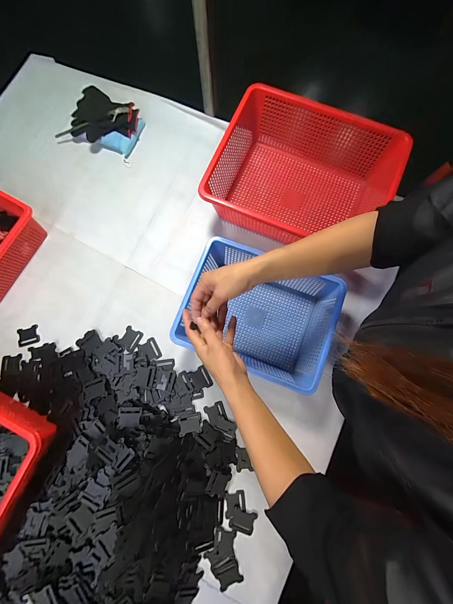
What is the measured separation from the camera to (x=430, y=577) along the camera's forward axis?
0.512 feet

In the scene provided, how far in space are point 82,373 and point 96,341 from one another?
0.250 feet

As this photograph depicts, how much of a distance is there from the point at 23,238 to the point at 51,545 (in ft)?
2.08

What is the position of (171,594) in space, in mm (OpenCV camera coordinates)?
(-107, 563, 468)

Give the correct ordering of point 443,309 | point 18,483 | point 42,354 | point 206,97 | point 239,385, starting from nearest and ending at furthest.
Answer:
point 443,309, point 239,385, point 18,483, point 42,354, point 206,97

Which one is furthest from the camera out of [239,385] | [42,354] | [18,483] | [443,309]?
[42,354]

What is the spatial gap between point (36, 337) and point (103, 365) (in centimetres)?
19.3

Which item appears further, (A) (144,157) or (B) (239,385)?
(A) (144,157)

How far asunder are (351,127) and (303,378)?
1.903ft

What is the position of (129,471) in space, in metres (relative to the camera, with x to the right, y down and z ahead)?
(-0.189, 0.330, 0.473)

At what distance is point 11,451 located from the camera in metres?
0.46

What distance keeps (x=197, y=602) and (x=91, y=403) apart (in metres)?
0.44

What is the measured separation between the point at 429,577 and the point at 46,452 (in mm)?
625

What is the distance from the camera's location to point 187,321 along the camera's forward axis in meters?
0.41

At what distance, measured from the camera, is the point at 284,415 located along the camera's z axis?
0.54m

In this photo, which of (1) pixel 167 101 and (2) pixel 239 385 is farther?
(1) pixel 167 101

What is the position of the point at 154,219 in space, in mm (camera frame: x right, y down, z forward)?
(-189, -218, 642)

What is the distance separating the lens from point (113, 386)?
1.770 ft

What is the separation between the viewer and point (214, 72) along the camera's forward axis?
1.907ft

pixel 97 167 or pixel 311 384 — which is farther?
pixel 97 167

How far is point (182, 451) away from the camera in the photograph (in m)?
0.51

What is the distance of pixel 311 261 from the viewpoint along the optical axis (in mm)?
361

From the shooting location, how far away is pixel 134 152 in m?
0.67
